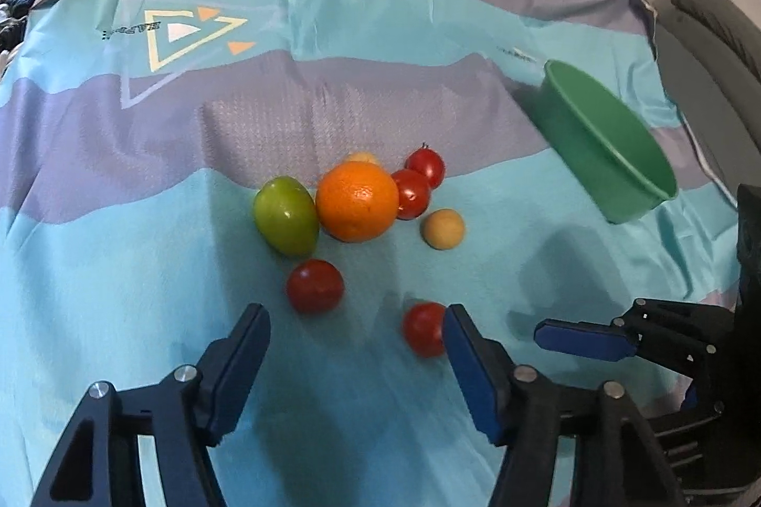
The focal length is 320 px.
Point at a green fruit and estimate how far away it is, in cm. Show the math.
Pixel: (286, 214)
Edges: (260, 233), (315, 206)
Apparent size = sqrt((315 - 260)^2 + (233 - 206)^2) = 61 px
Real size: about 3.1 cm
Depth = focal length * real size / apparent size = 320 * 3.1 / 61 = 16.3 cm
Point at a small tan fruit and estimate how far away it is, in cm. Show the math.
Pixel: (443, 229)
Edges: (420, 233), (465, 225)
Apparent size = sqrt((465 - 420)^2 + (233 - 225)^2) = 46 px
Real size: about 2.8 cm
Depth = focal length * real size / apparent size = 320 * 2.8 / 46 = 19.5 cm
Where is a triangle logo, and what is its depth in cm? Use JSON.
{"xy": [186, 37], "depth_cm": 27.1}
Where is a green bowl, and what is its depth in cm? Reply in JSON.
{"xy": [607, 146], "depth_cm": 19.9}
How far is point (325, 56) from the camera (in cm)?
28.9
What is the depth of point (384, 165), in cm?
22.5
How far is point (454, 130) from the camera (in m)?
0.251
